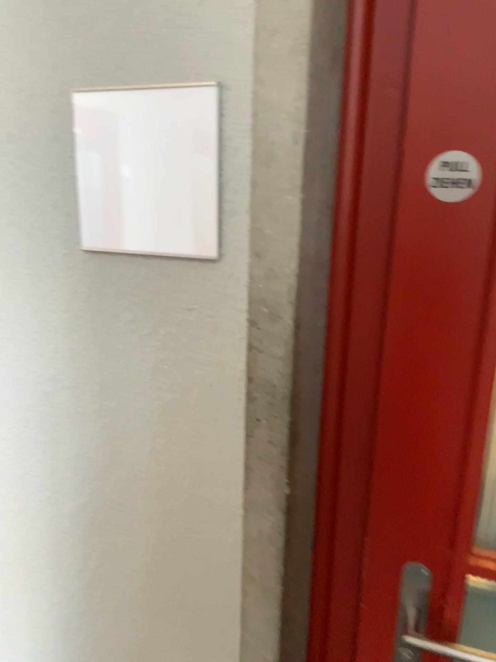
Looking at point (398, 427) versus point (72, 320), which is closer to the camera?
point (398, 427)

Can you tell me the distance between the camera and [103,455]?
2.85 ft

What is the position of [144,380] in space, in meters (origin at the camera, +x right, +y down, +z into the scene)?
(-0.15, 0.08, 0.81)

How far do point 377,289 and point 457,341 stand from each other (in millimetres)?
121

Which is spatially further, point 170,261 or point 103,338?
point 103,338

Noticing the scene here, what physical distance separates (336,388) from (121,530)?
428 millimetres

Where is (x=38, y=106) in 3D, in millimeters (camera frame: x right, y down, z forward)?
(-291, -304, 765)

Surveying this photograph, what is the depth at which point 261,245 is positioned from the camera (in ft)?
2.19

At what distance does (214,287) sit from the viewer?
73 cm

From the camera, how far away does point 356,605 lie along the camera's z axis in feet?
2.81

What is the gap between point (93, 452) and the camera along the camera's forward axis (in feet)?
2.87

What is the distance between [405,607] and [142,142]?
75 centimetres

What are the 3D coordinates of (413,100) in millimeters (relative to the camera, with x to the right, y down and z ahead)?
(195, -261, 642)

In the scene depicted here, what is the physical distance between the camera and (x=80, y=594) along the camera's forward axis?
957 mm

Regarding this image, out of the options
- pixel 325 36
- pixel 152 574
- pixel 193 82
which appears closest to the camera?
pixel 325 36

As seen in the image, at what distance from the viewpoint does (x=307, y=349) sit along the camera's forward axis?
0.72m

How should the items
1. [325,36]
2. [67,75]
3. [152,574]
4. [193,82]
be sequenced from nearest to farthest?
[325,36] < [193,82] < [67,75] < [152,574]

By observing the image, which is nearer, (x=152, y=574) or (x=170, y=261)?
(x=170, y=261)

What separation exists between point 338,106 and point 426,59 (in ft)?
0.36

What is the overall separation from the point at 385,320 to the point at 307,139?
255mm

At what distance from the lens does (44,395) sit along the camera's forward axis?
88 centimetres

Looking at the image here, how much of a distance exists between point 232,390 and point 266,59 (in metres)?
0.41

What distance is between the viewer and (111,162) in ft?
2.43
